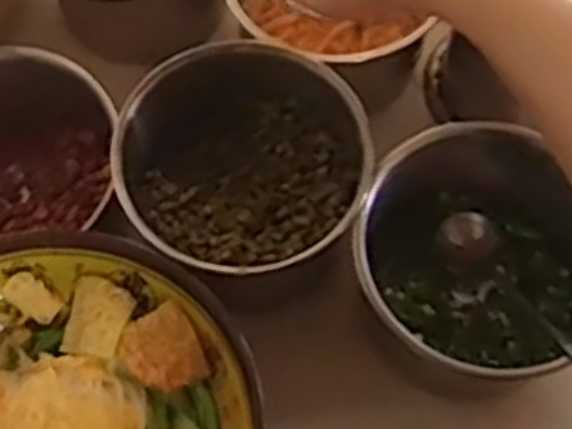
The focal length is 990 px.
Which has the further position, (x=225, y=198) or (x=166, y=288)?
(x=225, y=198)

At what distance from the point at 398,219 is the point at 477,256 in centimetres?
6.9

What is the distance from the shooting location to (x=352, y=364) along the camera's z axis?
0.754 meters

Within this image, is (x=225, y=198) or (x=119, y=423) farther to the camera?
(x=225, y=198)

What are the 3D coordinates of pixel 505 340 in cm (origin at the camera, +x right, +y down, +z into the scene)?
(15.5, 8.9, 72.1)

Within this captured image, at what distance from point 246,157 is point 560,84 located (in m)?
0.321

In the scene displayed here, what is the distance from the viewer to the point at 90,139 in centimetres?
78.2

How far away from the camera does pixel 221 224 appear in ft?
2.349

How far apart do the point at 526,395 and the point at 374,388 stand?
109mm

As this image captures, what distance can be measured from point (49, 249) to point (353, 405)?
311 mm

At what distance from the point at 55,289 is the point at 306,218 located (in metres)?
0.250

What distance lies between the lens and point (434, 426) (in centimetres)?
74.2

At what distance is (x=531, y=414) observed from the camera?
2.407 feet

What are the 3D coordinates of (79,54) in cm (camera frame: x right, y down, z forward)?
(-18.0, -14.0, 85.2)

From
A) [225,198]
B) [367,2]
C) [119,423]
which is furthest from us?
[225,198]

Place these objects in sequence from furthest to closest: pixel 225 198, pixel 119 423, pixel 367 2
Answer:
pixel 225 198 → pixel 367 2 → pixel 119 423

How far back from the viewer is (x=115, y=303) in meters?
0.510

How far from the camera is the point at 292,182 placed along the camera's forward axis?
0.746 m

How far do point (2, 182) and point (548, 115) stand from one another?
1.511 feet

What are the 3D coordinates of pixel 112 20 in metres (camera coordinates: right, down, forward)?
(-0.152, -0.170, 0.854)

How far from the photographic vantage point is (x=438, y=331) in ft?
2.387

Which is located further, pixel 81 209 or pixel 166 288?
pixel 81 209

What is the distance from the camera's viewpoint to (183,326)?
507 millimetres
